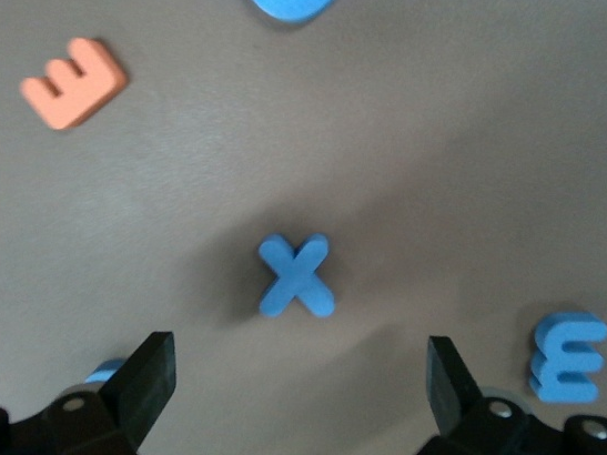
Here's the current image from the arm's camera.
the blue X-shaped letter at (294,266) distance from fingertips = 3 cm
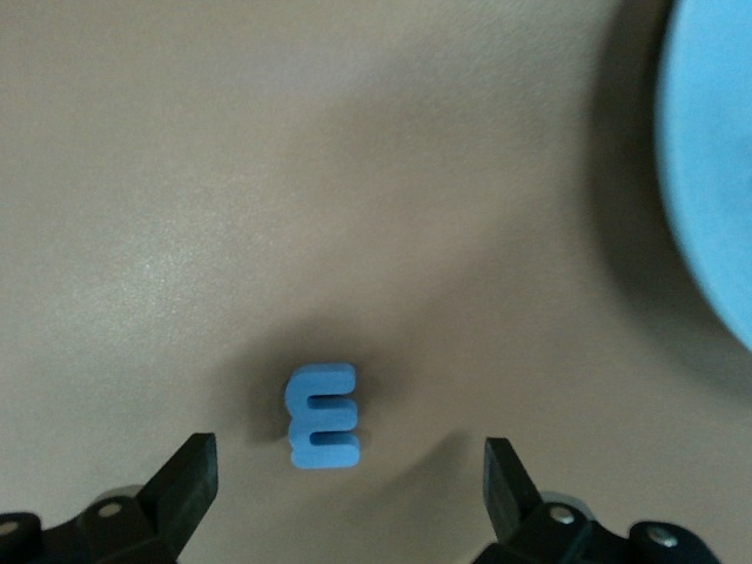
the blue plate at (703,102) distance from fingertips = 16 cm
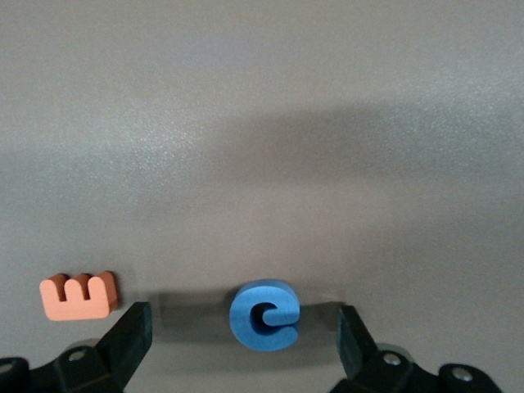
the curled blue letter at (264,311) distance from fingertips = 3 cm
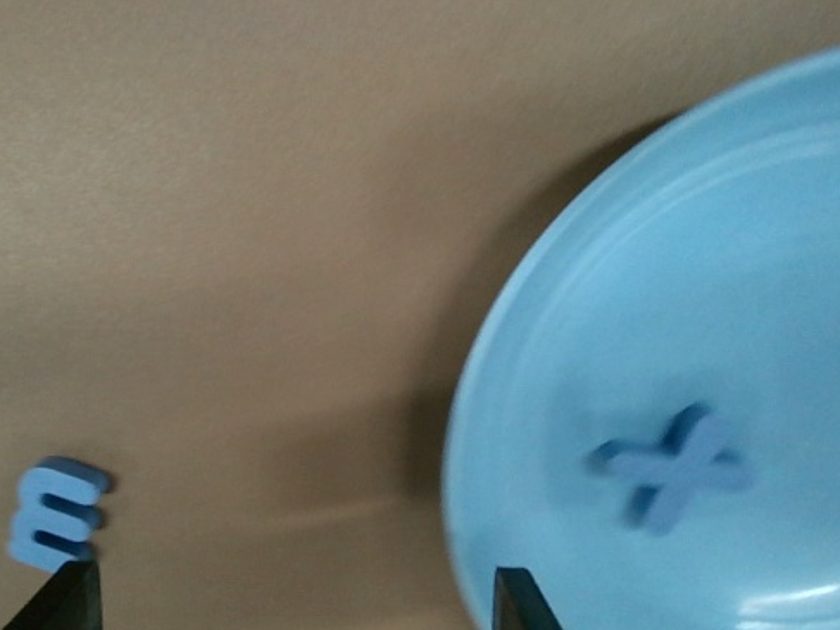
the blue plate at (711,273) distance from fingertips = 13 cm
